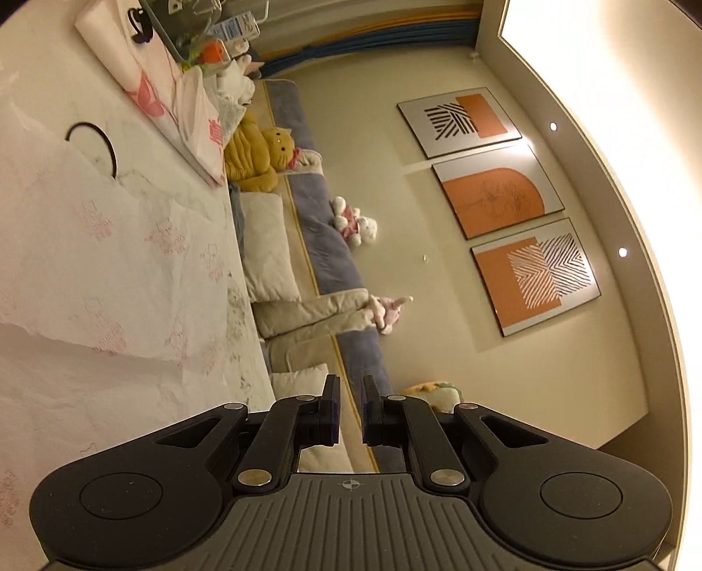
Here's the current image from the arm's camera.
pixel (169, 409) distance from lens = 0.18 m
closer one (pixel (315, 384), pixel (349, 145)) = pixel (315, 384)
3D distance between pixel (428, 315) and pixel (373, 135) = 1.14 m
